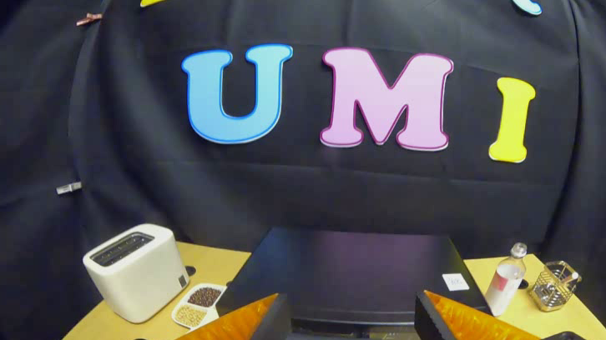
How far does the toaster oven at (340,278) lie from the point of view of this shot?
318 millimeters.

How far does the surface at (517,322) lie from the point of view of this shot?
322 millimeters.

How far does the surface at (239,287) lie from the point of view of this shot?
309 millimeters.

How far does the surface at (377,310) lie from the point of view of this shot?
256 millimeters.

